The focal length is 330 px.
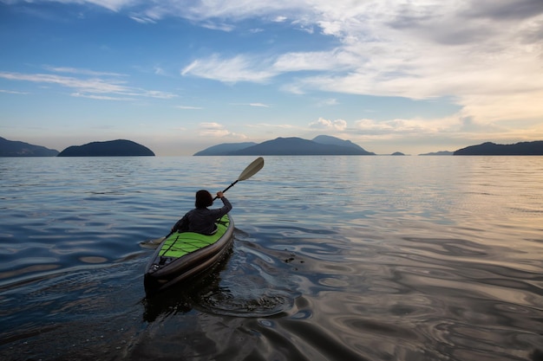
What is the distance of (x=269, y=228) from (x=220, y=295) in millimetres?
6082

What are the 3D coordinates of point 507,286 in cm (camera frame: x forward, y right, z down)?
(684, 489, 220)

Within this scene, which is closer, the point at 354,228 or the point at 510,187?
the point at 354,228

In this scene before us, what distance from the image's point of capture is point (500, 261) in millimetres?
8398

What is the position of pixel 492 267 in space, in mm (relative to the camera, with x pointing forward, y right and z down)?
(7965, 5340, 2119)

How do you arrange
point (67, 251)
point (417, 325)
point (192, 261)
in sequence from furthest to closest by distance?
point (67, 251), point (192, 261), point (417, 325)

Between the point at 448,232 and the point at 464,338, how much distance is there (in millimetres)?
7451

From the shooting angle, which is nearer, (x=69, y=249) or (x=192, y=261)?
(x=192, y=261)

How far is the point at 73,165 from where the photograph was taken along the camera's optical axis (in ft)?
218

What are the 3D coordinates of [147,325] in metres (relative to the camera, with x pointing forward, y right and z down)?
(5.04, -1.89, 2.23)

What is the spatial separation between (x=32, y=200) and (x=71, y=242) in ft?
35.8

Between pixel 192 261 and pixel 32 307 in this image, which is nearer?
pixel 32 307

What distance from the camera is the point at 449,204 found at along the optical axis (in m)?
17.4

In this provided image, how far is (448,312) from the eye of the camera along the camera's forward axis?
5.73 metres

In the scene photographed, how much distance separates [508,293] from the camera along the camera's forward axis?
6492 mm

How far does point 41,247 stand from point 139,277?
14.6 feet

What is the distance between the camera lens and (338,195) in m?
21.3

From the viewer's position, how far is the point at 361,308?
590 cm

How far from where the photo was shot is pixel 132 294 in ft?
20.0

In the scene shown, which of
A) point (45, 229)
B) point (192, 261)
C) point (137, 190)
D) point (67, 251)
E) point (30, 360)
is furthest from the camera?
point (137, 190)

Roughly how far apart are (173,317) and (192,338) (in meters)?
0.83

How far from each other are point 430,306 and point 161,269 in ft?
16.2

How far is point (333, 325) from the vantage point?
532cm
